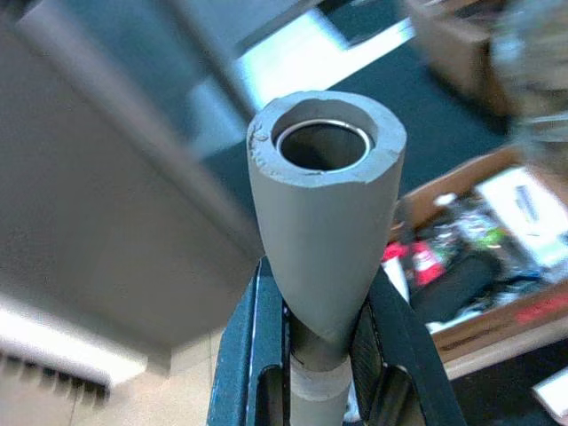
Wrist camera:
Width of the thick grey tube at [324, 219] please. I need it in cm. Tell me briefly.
To fit around the thick grey tube at [324, 219], the fingers should spread 2.3 centimeters.

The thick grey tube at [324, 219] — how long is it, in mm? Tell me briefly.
Measured end to end, the thick grey tube at [324, 219] is approximately 46 millimeters.

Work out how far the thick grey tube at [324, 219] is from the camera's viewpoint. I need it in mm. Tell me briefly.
The thick grey tube at [324, 219] appears at a camera distance of 59 millimeters.

